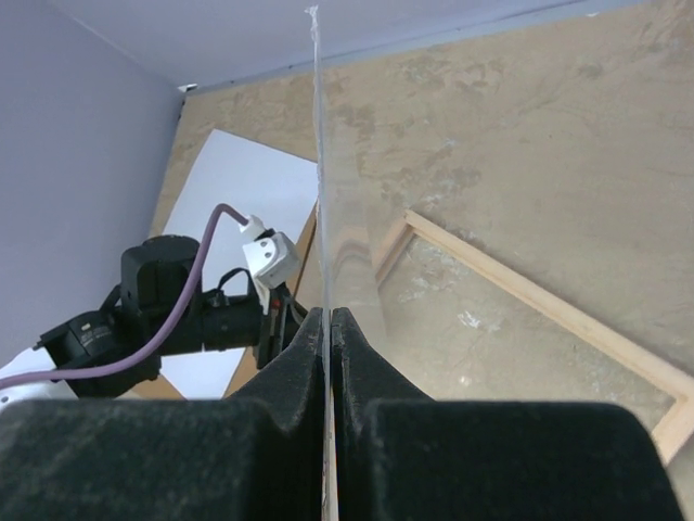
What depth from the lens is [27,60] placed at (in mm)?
720

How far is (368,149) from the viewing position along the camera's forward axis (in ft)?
2.06

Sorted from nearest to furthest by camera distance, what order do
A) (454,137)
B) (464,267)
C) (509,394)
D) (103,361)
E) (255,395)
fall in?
(255,395) → (103,361) → (509,394) → (464,267) → (454,137)

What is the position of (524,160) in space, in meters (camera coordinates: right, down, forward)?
(0.189, -0.107, 0.509)

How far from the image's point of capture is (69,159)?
77.8 cm

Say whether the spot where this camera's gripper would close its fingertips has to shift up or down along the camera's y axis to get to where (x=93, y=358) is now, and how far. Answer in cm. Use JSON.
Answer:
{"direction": "down", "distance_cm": 6.6}

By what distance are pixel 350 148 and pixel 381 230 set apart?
13.4 centimetres

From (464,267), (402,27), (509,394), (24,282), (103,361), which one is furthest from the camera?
(24,282)

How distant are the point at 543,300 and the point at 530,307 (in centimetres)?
1.4

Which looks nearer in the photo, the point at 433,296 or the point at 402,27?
the point at 433,296

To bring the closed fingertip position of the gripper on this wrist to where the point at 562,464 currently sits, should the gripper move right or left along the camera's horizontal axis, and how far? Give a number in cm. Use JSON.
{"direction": "right", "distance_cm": 2.0}

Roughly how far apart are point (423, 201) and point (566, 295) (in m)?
0.19

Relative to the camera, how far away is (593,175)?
0.47 metres

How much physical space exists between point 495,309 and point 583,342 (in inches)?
3.43

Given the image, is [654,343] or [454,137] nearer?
[654,343]

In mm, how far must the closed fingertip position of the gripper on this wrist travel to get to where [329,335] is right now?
33

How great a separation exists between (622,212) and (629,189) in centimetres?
2.3

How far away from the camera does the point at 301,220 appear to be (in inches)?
25.81

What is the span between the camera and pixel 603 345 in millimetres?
426

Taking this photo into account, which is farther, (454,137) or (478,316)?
(454,137)

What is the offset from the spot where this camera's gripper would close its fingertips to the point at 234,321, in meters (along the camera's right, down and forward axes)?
(-0.108, 0.044, 0.321)

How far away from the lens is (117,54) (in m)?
0.84

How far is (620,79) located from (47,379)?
59.7 centimetres

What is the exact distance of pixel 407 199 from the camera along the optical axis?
1.886ft

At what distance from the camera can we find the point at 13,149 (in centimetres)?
71.1

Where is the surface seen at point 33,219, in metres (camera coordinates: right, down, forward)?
(-0.504, -0.065, 0.737)

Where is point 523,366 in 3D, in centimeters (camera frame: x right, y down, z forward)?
(17.0, 10.3, 45.8)
